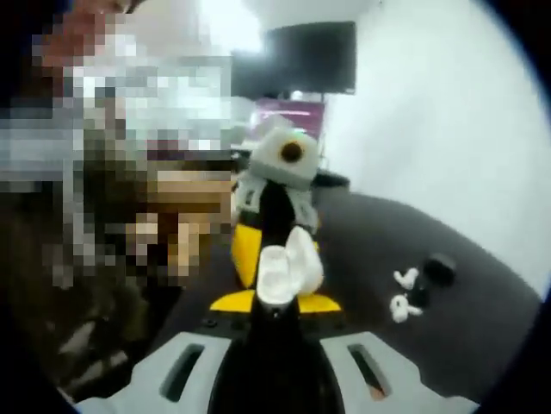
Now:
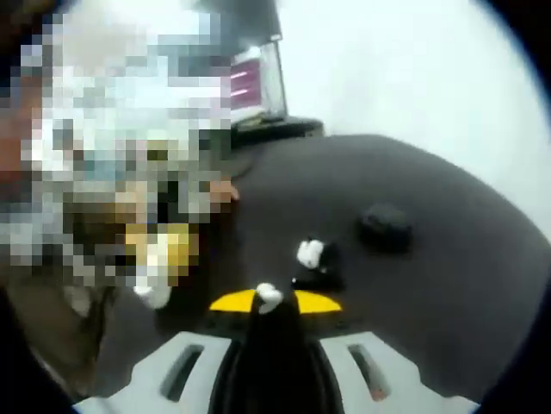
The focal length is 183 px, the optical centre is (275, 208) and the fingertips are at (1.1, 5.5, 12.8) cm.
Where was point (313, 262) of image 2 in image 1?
[412, 284]
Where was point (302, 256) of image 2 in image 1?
[401, 279]
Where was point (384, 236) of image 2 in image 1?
[443, 274]
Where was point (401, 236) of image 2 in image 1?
[451, 277]
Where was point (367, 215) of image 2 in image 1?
[433, 258]
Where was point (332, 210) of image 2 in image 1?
[402, 253]
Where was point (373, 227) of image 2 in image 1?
[439, 267]
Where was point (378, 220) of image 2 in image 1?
[441, 263]
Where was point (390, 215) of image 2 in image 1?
[448, 262]
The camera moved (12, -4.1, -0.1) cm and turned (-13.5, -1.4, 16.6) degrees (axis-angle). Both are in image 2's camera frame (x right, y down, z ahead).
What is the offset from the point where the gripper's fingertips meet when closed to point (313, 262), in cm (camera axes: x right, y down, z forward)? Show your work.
Match in image 1: (412, 284)
Lens distortion: too large to triangulate
Estimated depth ≈ 13.6 cm
Right of the camera ≈ 3.0 cm
Down from the camera ≈ 4.2 cm
Offset = (right, down, depth) - fingertips = (3.0, 4.2, 13.6) - (1.1, 5.5, 12.8) = (1.9, -1.3, 0.8) cm
Between the fingers? maybe
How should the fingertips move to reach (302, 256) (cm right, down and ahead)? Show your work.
Match in image 1: (401, 279)
Lens distortion: too large to triangulate
Estimated depth ≈ 14.5 cm
Right of the camera = (x - centre x) · depth / focal length = (302 - 275) · 14.5 / 183 = 2.1 cm
Down from the camera = (y - centre y) · depth / focal length = (256 - 208) · 14.5 / 183 = 3.8 cm
Offset = (right, down, depth) - fingertips = (2.1, 3.8, 14.5) - (1.1, 5.5, 12.8) = (1.0, -1.7, 1.7) cm
Between the fingers? no
